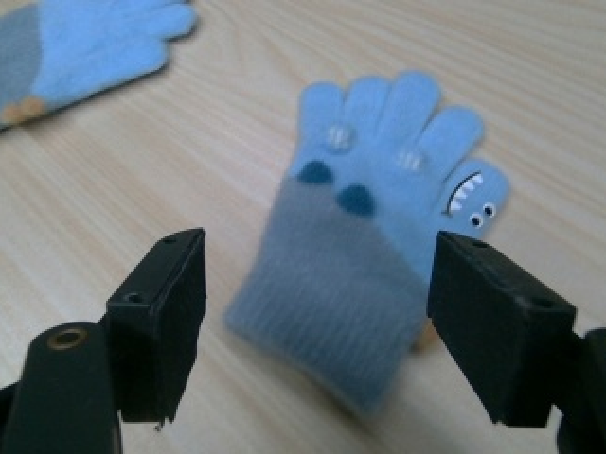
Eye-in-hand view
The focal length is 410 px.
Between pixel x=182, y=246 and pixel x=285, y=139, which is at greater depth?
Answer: pixel x=285, y=139
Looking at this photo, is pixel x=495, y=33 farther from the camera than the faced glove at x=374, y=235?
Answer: Yes.
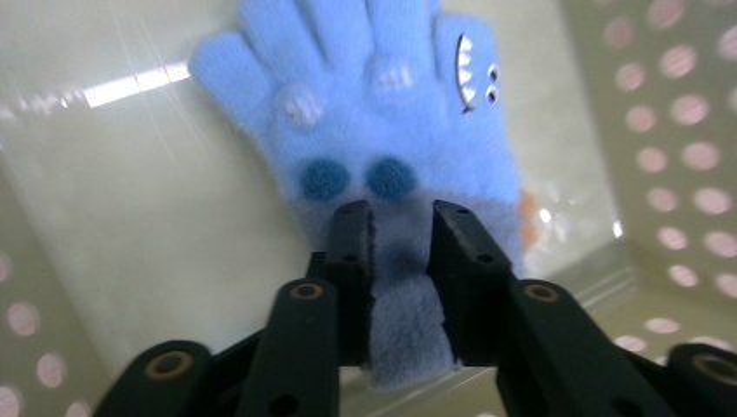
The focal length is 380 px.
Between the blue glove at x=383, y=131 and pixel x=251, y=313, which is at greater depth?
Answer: pixel x=251, y=313
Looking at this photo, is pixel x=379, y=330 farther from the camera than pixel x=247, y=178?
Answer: No.
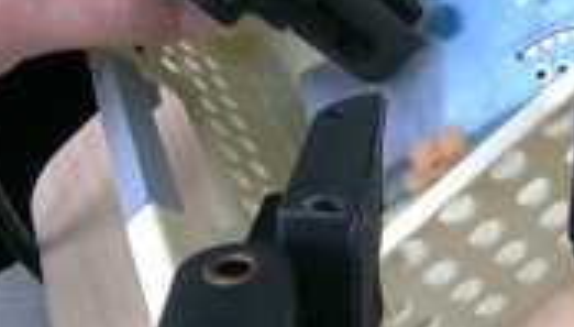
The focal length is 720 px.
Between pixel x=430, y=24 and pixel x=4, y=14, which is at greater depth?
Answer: pixel x=430, y=24
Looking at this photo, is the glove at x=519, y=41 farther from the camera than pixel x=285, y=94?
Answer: No.
